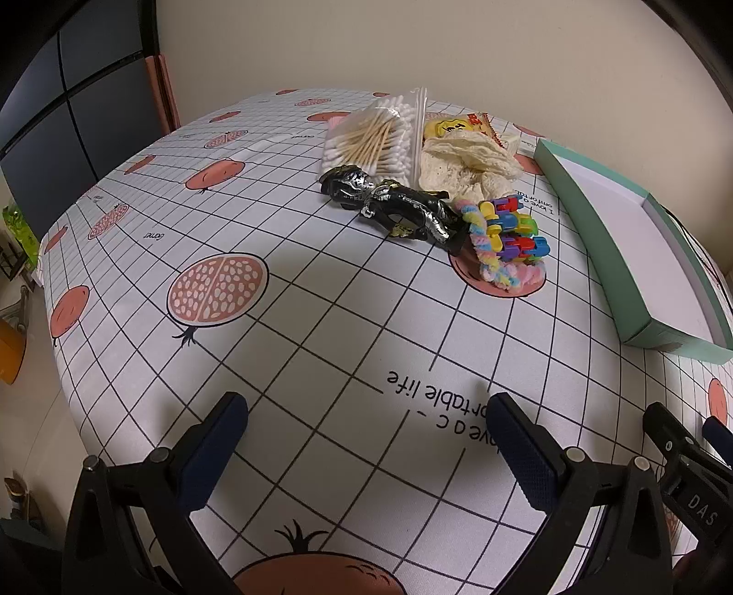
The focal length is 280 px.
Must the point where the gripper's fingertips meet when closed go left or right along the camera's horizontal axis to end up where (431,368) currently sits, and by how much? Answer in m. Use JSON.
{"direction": "right", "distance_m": 0.030}

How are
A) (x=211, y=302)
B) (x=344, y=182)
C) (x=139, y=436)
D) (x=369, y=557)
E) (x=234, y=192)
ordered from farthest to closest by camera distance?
(x=234, y=192) > (x=344, y=182) > (x=211, y=302) > (x=139, y=436) > (x=369, y=557)

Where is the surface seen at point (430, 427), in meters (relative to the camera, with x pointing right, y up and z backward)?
(0.027, -0.046, -0.106)

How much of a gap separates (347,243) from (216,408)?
0.396 feet

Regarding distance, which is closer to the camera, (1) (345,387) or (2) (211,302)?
(1) (345,387)

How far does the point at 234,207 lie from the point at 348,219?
3.92 inches

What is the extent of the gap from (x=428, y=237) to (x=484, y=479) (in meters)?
0.142

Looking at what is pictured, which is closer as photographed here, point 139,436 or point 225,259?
point 139,436

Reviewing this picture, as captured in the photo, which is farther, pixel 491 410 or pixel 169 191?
pixel 169 191

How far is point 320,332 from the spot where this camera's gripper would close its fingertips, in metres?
0.033

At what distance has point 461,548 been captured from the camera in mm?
75

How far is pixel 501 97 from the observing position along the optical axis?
38.3 centimetres

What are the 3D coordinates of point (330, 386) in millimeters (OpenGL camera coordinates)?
(-15, -30, -117)

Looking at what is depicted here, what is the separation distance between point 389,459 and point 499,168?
0.218m

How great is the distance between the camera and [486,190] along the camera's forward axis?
18.3cm

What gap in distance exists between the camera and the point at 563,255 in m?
0.169

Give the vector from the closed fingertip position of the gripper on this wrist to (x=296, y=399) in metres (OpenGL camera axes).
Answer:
(-0.029, -0.001, 0.017)

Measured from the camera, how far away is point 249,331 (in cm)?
13.3

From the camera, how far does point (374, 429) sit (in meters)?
0.106

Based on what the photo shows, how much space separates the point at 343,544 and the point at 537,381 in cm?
11.2

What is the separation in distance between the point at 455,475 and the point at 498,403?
33 mm

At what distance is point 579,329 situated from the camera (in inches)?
5.19

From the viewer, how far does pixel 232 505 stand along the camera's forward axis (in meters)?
0.085

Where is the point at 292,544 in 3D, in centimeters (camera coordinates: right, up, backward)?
(-2.7, -8.7, -7.8)

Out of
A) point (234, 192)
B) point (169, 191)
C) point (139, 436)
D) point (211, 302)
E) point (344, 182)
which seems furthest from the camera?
point (169, 191)

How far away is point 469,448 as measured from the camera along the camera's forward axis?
3.93 inches

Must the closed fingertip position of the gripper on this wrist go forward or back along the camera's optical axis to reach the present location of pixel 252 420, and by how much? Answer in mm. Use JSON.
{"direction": "back", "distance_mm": 24}
